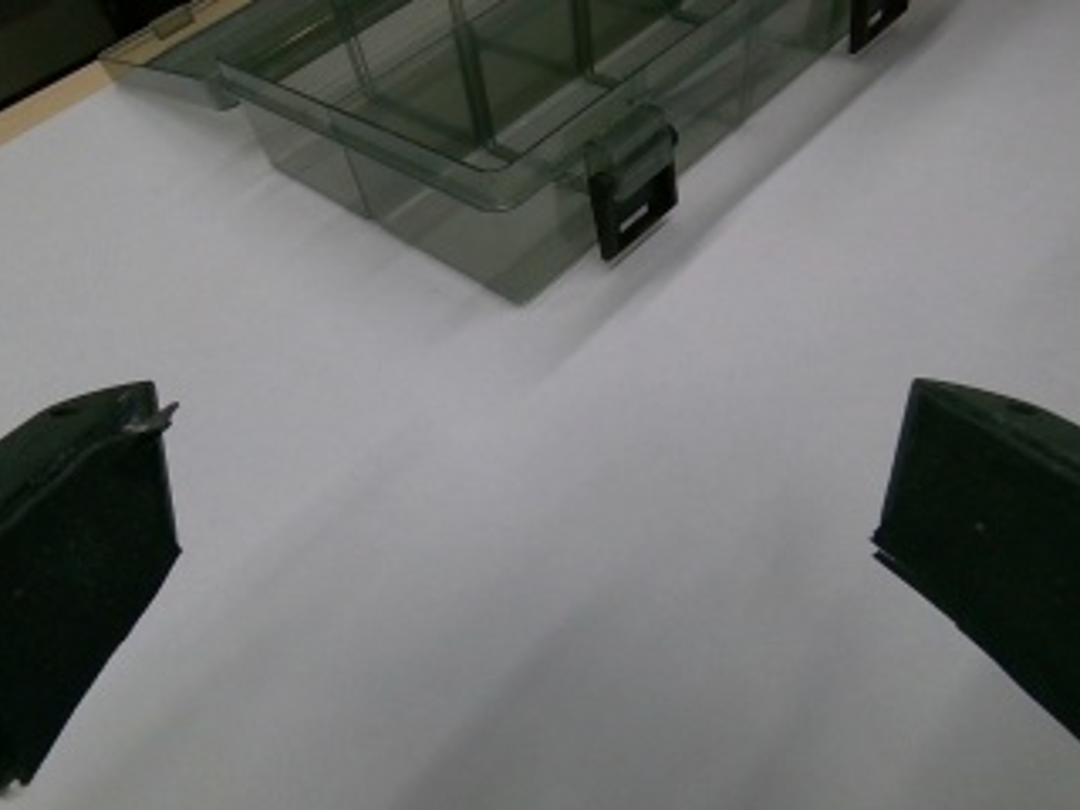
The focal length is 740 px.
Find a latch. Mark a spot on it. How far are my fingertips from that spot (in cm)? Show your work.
Where the fingertips would meet: pixel (540, 418), depth ≈ 11.2 cm
Latch: pixel (632, 153), depth ≈ 17.3 cm
Forward = object depth − fingertip depth = 17.3 − 11.2 = 6.1 cm
Right of the fingertips ≈ 2.7 cm
Down from the fingertips ≈ -6.1 cm
Total distance = √(forward² + right² + down²) = √(6.1² + 2.7² + (-6.1)²) = 9.0 cm
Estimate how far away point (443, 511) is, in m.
0.156
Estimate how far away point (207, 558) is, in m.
0.161
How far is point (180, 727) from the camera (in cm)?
13.7
